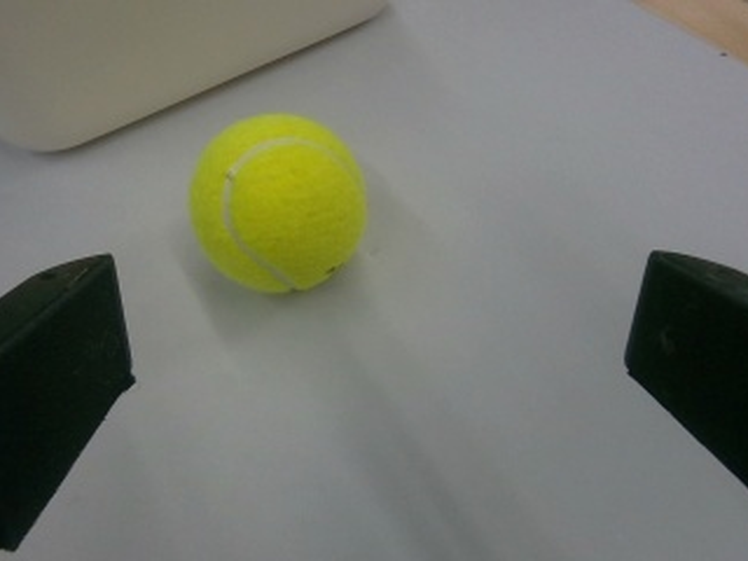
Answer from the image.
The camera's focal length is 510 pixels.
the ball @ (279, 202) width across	6.2 centimetres.
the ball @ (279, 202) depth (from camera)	16.5 centimetres.
